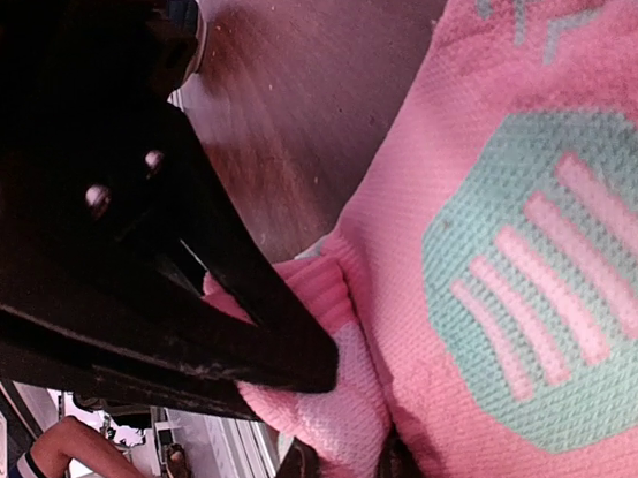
The range from the camera to the surface at (342, 287) is 9.6 cm.
In this photo, of the surface at (423, 339) and the surface at (624, 13), the more distant one is the surface at (423, 339).
From the look of it, the surface at (393, 28) is 8.4 cm from the camera.
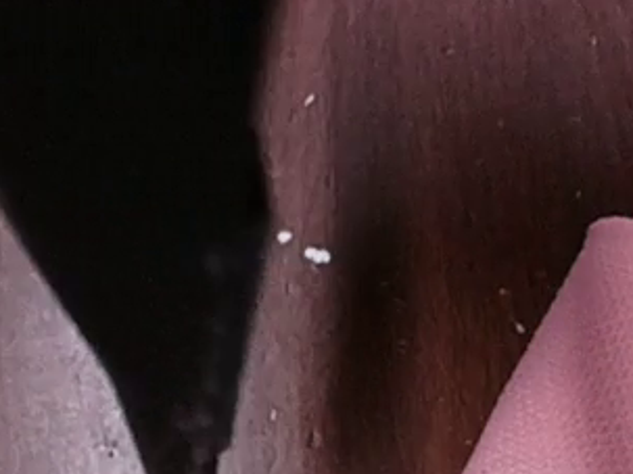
The range from the camera to the surface at (360, 289) is 12.3 cm.
In this photo, of the surface at (554, 410) and the surface at (341, 441), the more distant one is the surface at (341, 441).
From the look of it, the surface at (414, 24) is 14.0 cm from the camera.
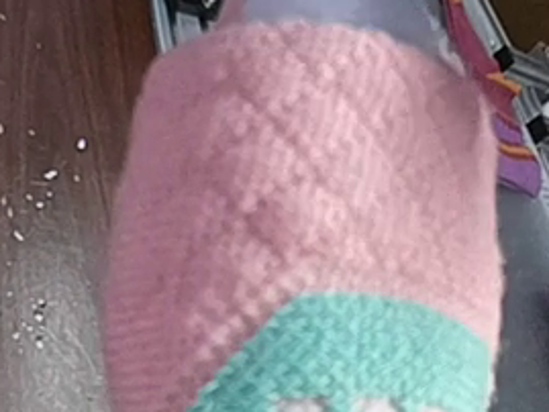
The range from the camera to the surface at (176, 88) is 7.8 cm.
In this photo, of the surface at (62, 45) and the surface at (419, 109), the more distant one is the surface at (62, 45).
From the look of it, the surface at (421, 62) is 7.7 cm from the camera.
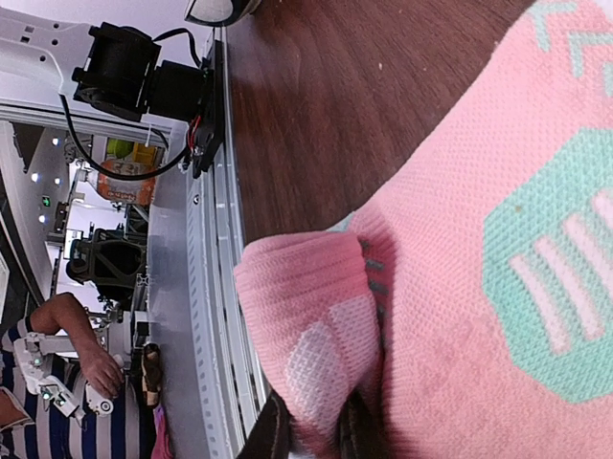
The range from the camera to the surface at (422, 245) is 8.4 cm.
In this photo, of the surface at (264, 213) and the surface at (453, 32), the more distant one is the surface at (264, 213).
From the look of it, the surface at (408, 356) is 8.1 cm from the camera.
